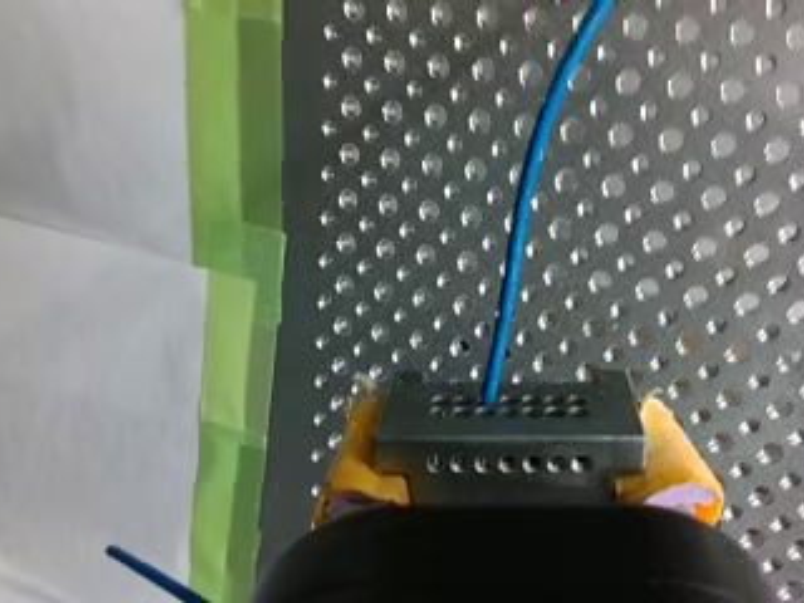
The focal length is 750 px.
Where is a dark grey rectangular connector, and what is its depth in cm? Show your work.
Location: (538, 448)
Endpoints: (378, 438), (641, 438)
Size in pixels = 641 - 378 = 263 px
Physical size: about 4.0 cm
Distance from the camera = focal length * physical size / size in pixels = 750 * 4.0 / 263 = 11.4 cm
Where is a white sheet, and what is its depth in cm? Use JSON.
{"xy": [79, 307], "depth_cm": 41.4}
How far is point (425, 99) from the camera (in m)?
0.325
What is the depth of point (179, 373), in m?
0.401
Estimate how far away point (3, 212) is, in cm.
41.6
